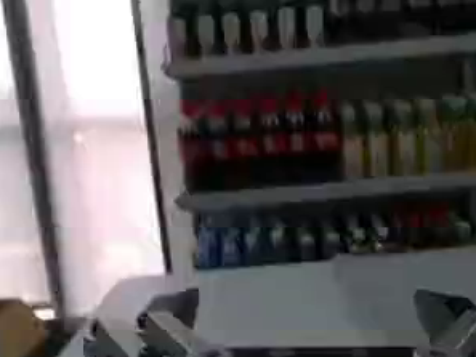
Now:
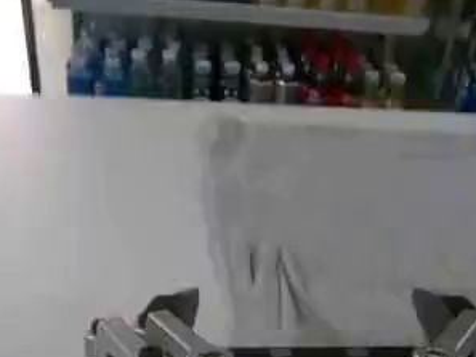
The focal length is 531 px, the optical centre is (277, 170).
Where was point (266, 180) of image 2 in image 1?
[367, 312]
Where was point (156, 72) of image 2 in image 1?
[265, 253]
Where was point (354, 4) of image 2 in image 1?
[432, 166]
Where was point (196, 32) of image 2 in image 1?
[297, 214]
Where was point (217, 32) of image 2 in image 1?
[315, 211]
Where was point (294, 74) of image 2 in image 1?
[388, 235]
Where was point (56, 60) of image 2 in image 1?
[184, 251]
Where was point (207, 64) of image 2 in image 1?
[310, 238]
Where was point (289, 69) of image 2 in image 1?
[383, 232]
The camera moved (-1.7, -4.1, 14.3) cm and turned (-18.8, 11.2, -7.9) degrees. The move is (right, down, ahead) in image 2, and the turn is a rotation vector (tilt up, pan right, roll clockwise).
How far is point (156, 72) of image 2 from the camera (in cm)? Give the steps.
Same point in image 1: (265, 253)
Lens distortion: small
Corrected for the turn = (265, 253) rotated by (18.8, -11.2, 7.9) degrees = (159, 67)
Parallax in y = 67 - 72 = -5 px, too small to triangulate
Depth by eye: about 128.7 cm
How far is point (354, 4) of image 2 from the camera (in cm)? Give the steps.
Same point in image 1: (432, 166)
Lens distortion: small
Corrected for the turn = (432, 166) rotated by (18.8, -11.2, 7.9) degrees = (340, 4)
Parallax in x = 340 - 354 = -14 px
Pixels from centre = 340 - 277 = 63 px
Depth = (focal length * move right - pixels from centre * move ahead) / parallax = (531 * (-1.7) - 63 * 14.3) / (-14) = (-902.7 - 900.9) / (-14) = -1803.6 / (-14) = 128.8 cm
